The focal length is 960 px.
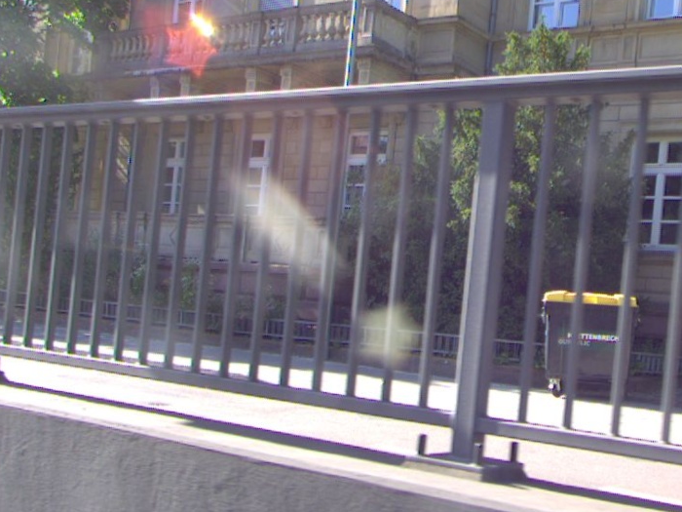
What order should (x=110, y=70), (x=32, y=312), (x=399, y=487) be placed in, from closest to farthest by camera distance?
1. (x=32, y=312)
2. (x=399, y=487)
3. (x=110, y=70)

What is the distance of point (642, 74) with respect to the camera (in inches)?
87.0

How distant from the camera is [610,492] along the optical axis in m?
5.90

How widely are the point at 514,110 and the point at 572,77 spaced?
19cm

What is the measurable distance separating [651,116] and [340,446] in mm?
5395

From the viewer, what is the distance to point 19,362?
3.76 metres

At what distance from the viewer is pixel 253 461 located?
6.28m

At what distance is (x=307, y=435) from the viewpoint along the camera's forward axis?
7.88 metres

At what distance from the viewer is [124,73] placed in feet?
72.6

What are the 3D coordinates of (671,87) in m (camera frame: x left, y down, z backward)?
(-0.78, -0.38, -2.21)

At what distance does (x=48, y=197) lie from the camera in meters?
3.85

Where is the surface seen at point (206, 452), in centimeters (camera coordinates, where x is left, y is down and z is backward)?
(88, 128, -661)

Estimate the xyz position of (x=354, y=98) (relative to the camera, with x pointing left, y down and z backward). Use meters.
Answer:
(-0.05, -0.42, -2.79)

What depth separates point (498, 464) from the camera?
6813 millimetres

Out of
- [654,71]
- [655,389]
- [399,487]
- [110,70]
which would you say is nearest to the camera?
[654,71]

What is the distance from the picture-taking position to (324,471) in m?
6.13

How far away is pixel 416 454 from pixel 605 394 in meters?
6.45

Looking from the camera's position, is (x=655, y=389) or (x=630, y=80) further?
(x=655, y=389)

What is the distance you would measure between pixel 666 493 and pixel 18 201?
4.28 meters

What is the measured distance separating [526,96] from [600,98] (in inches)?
8.0

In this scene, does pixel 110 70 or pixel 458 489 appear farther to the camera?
pixel 110 70

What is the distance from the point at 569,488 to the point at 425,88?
4.13m

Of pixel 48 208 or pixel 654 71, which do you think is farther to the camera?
pixel 48 208
